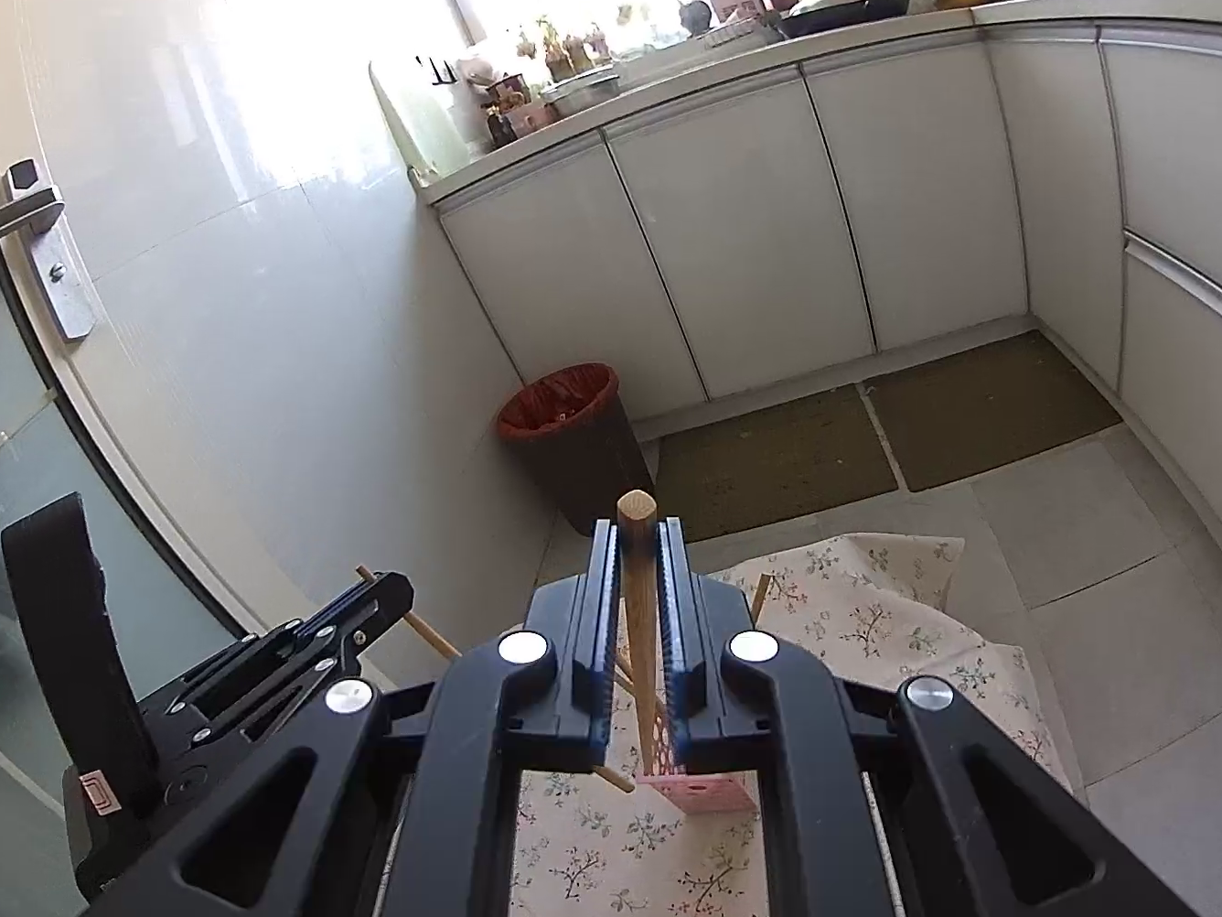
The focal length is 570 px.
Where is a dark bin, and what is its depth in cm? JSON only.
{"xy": [569, 429], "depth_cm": 101.5}
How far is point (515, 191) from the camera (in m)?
1.068
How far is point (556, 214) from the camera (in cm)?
108.8
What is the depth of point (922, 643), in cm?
44.6
